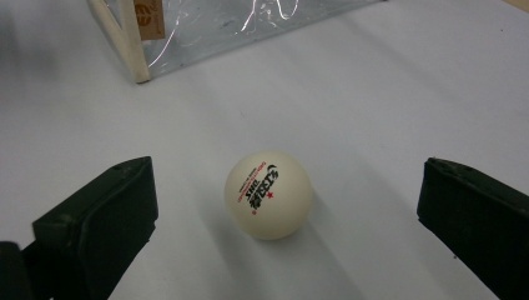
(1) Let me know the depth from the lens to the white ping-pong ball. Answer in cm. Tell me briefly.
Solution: Approximately 10.4cm.
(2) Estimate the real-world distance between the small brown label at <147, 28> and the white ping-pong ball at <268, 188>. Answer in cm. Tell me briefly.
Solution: approx 14.7cm
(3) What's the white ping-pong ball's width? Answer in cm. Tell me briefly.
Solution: About 3.6cm.
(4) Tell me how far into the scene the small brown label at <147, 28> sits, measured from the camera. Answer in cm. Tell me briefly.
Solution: I'd say 18.1cm.
